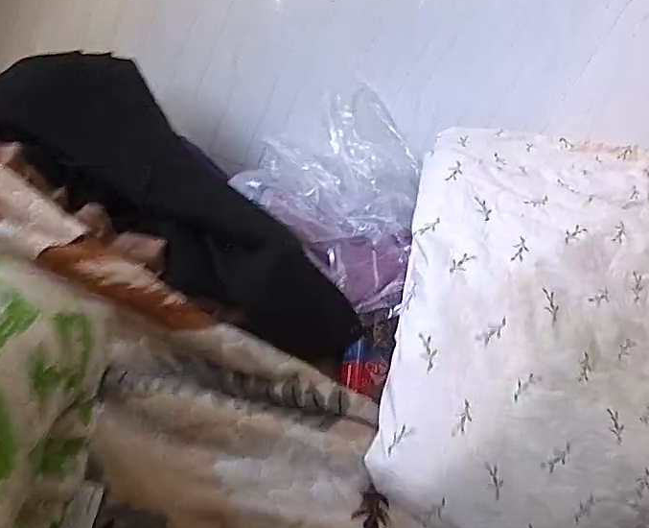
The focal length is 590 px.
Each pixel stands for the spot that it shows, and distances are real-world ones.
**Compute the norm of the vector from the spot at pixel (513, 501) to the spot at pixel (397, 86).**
500 mm

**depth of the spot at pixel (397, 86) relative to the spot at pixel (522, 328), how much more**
277 mm

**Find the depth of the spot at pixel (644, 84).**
625 mm

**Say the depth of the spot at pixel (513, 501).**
394 mm

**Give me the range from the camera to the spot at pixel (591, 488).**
389 mm

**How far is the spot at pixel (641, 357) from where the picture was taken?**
433 mm

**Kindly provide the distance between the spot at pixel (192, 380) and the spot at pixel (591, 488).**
312 mm

